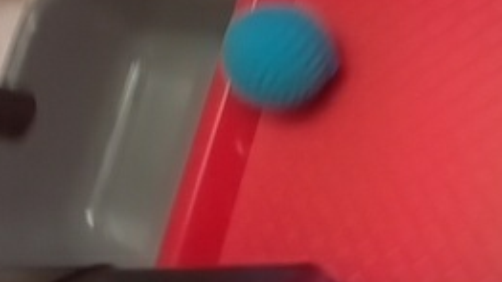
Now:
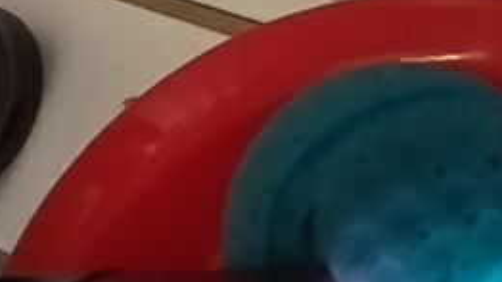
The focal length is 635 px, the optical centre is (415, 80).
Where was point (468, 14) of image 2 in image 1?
out of view
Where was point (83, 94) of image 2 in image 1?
out of view
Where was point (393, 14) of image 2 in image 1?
out of view
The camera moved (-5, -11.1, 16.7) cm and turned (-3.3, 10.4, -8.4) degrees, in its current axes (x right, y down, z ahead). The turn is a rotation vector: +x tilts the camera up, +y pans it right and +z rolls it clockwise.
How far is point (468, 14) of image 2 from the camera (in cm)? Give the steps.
Match in image 1: out of view, so can't triangulate
Depth by eye ≈ 7.5 cm
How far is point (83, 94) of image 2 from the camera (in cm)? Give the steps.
Match in image 1: out of view, so can't triangulate
Depth by eye ≈ 10.7 cm
